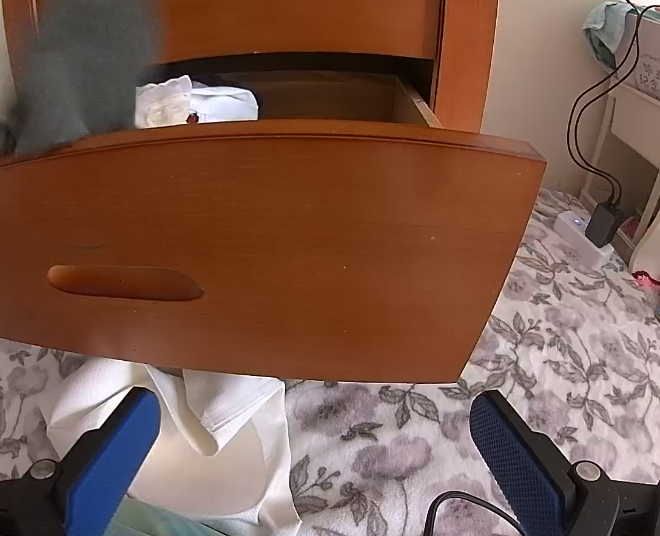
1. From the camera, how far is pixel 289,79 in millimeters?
Approximately 397 millimeters
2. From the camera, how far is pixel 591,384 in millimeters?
Approximately 347 millimeters
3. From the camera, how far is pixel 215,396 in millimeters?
Approximately 262 millimeters
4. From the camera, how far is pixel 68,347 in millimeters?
Approximately 226 millimeters
